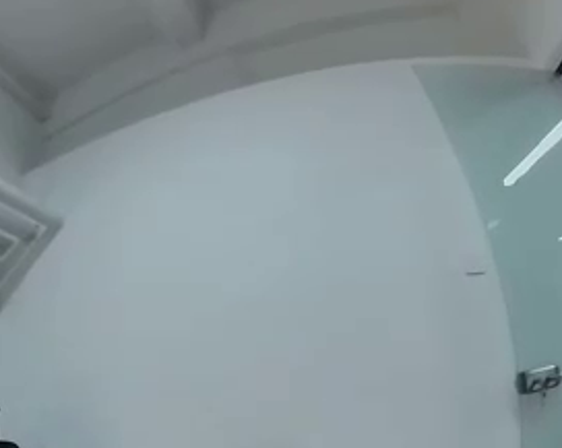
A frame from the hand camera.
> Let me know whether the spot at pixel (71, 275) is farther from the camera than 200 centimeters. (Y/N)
N.
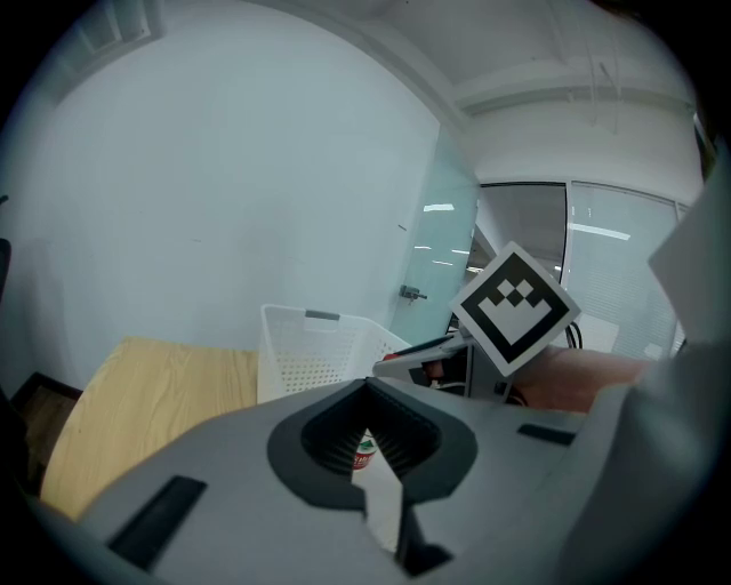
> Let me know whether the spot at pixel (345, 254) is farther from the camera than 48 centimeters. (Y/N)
Y.
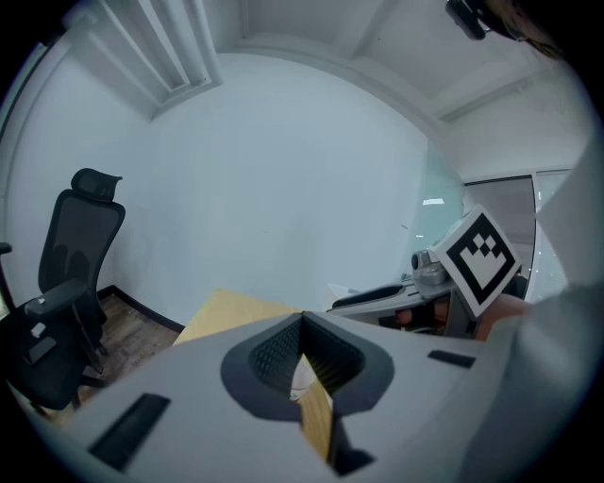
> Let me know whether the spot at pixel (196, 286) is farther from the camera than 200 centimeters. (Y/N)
N.
